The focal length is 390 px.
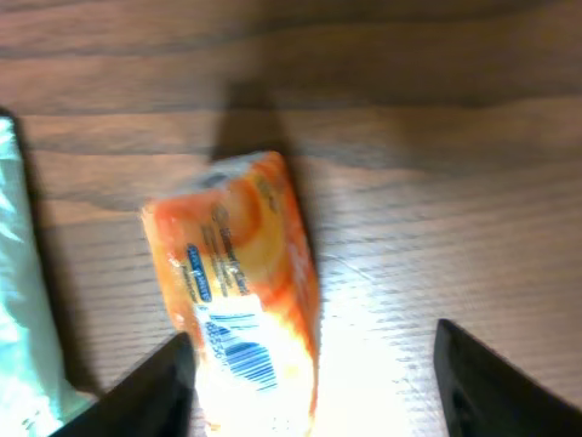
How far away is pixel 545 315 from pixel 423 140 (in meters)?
0.081

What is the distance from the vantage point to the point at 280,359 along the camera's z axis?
3.80 inches

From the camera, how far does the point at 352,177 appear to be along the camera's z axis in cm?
13.3

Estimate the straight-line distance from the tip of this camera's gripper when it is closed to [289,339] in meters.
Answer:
0.006

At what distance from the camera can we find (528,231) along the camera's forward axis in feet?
0.437

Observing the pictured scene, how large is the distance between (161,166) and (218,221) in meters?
0.061

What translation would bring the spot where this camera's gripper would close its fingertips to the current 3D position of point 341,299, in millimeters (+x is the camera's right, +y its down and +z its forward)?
(16, -4, 52)

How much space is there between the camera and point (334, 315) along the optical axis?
0.149m

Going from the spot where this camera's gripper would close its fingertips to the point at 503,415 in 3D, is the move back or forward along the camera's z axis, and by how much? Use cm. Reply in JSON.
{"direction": "back", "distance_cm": 3.5}

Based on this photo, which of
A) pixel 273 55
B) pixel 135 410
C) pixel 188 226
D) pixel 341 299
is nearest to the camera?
pixel 135 410

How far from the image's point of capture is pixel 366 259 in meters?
0.141

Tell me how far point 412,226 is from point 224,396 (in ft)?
0.268

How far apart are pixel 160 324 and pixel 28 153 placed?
78 mm

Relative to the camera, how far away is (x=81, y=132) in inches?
5.35

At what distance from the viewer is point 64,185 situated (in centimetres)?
14.2

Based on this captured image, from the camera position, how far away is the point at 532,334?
0.476 feet

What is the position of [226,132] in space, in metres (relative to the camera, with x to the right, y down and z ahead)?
(-0.021, -0.028, 0.132)

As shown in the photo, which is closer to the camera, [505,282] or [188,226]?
[188,226]

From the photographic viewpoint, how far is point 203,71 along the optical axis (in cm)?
12.6

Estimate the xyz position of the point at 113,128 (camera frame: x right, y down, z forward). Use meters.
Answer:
(-0.060, -0.031, 0.134)

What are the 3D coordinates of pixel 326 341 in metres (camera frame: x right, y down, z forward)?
(0.014, 0.048, 0.153)

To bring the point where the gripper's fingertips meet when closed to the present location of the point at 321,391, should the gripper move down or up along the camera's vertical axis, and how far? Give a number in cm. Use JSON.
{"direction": "down", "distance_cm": 3.6}

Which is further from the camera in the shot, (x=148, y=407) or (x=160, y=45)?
(x=160, y=45)

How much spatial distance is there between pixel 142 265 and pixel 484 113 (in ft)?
0.429

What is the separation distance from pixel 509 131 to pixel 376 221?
0.170 feet

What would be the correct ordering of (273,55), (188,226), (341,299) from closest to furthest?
(188,226) < (273,55) < (341,299)
